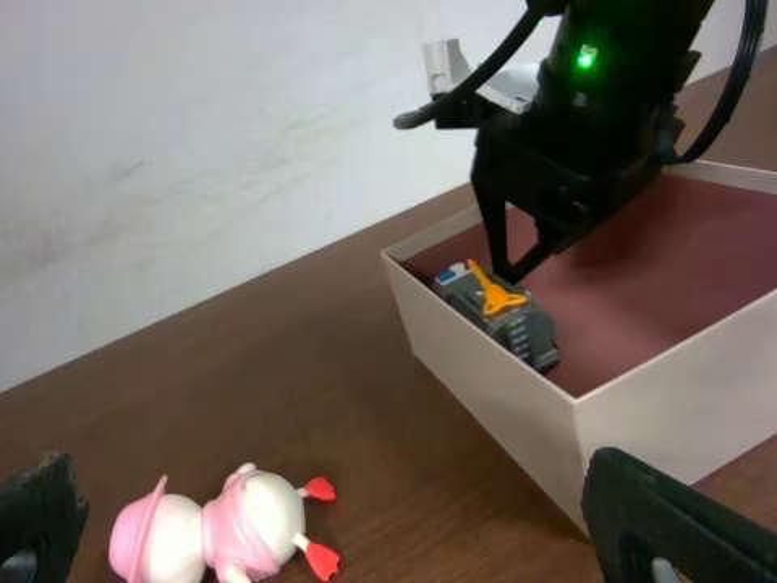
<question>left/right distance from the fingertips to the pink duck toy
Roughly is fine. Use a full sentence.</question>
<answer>Seen from the wrist camera, the pink duck toy is offset from the fingertips by 5 centimetres left.</answer>
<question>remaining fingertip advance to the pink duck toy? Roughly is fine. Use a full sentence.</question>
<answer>The axial distance from the jaws to the pink duck toy is 12 centimetres.</answer>
